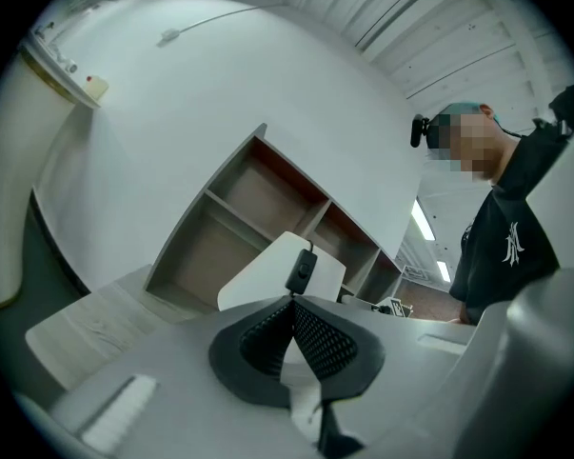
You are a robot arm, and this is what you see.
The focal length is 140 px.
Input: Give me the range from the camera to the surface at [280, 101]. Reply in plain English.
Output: Estimated at 0.512 m.
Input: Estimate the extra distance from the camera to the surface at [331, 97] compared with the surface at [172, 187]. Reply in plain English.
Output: Looks like 0.166 m.
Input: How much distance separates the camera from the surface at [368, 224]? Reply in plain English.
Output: I'd estimate 0.669 m.
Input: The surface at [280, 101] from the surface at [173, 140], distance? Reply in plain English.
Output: Straight line: 0.469 m.
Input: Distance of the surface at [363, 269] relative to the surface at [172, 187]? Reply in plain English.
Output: approx 0.772 m
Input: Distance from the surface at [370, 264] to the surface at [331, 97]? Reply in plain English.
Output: It's about 0.857 m.
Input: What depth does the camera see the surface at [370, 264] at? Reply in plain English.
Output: Estimated at 0.502 m.
